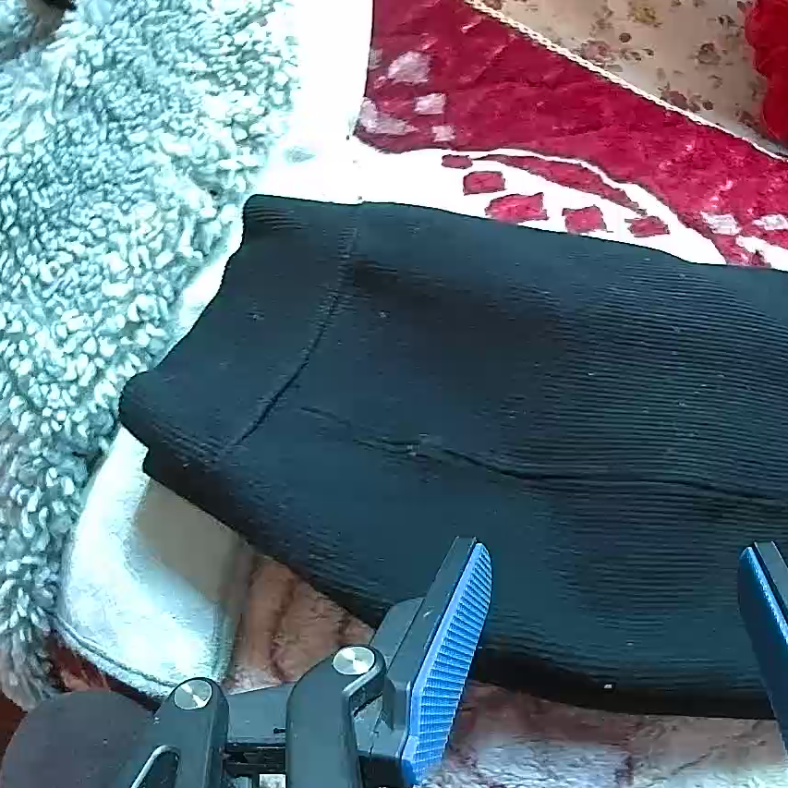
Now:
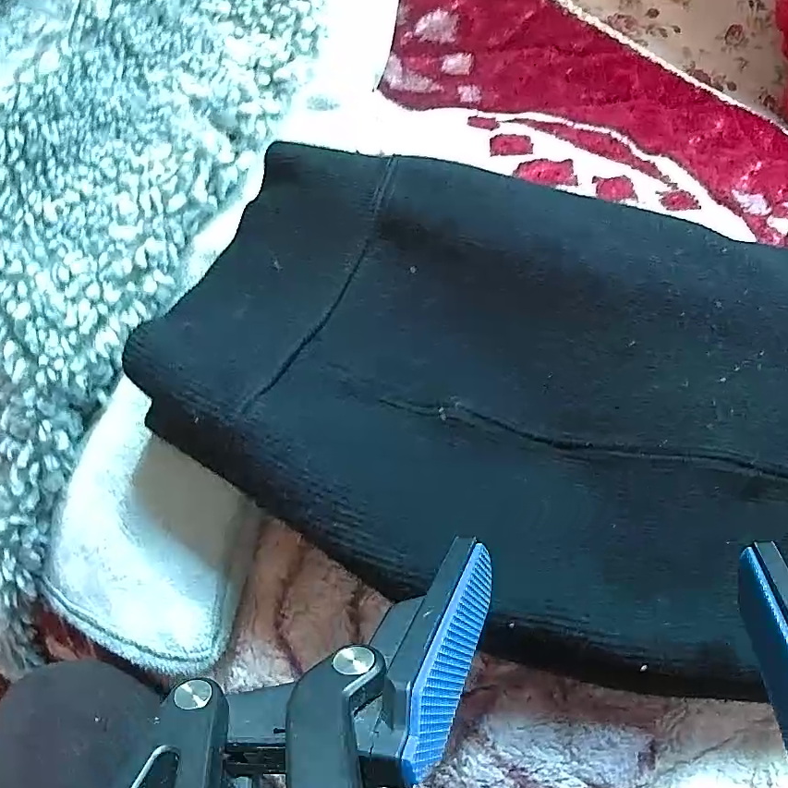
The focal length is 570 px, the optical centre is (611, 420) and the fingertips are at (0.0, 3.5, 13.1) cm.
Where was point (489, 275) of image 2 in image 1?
[456, 316]
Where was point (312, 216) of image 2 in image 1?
[289, 266]
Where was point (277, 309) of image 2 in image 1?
[258, 358]
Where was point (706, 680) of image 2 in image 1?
[673, 698]
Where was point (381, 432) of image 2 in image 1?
[357, 471]
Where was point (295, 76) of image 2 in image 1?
[270, 129]
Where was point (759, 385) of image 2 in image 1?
[722, 407]
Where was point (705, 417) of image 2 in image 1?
[665, 441]
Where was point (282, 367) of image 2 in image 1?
[262, 413]
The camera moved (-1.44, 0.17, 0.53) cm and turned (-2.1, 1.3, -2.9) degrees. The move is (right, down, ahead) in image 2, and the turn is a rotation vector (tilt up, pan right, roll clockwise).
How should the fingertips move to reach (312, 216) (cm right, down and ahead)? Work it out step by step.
In image 1: (289, 266)
Lens distortion: too large to triangulate
Depth by eye ≈ 15.3 cm
Right of the camera ≈ -9.4 cm
Down from the camera ≈ -6.4 cm
From the fingertips = (right, down, depth) - fingertips = (-9.4, -6.4, 15.3) - (0.0, 3.5, 13.1) = (-9.4, -9.9, 2.2) cm
Is that point where the fingertips would close? no
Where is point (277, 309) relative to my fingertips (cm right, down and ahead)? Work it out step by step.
In image 1: (258, 358)
Lens distortion: too large to triangulate
Depth by eye ≈ 13.8 cm
Right of the camera ≈ -9.4 cm
Down from the camera ≈ -3.1 cm
From the fingertips = (right, down, depth) - fingertips = (-9.4, -3.1, 13.8) - (0.0, 3.5, 13.1) = (-9.4, -6.6, 0.7) cm
Is that point where the fingertips would close? no
